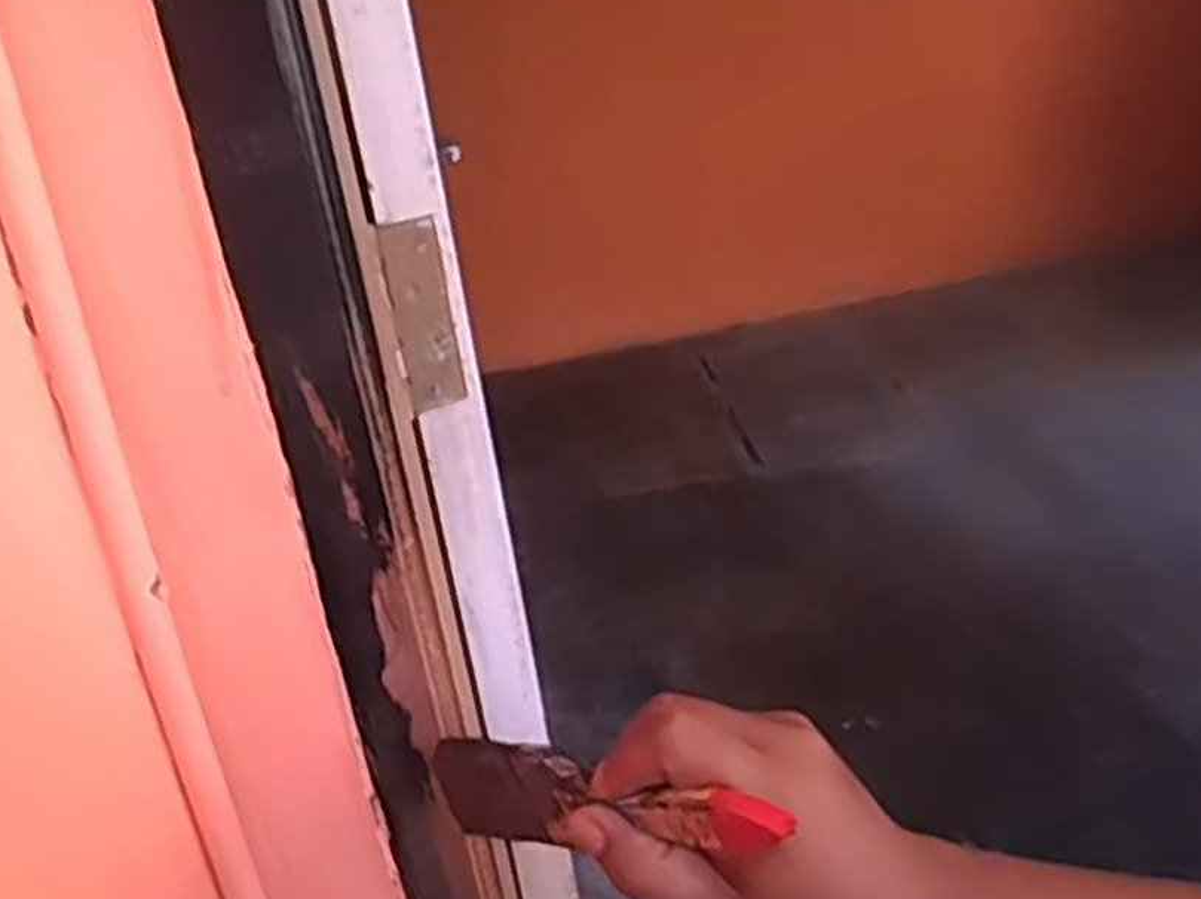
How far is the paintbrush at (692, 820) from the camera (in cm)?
40.4
